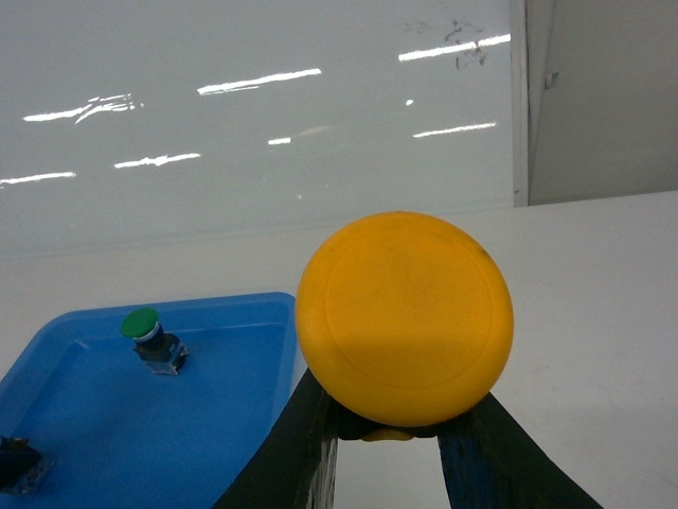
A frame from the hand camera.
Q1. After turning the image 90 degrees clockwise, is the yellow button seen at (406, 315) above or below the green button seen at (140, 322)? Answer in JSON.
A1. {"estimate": "below"}

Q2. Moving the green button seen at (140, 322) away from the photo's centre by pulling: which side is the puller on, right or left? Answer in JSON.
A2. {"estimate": "left"}

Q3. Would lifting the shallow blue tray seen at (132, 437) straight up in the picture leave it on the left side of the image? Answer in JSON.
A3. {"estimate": "yes"}

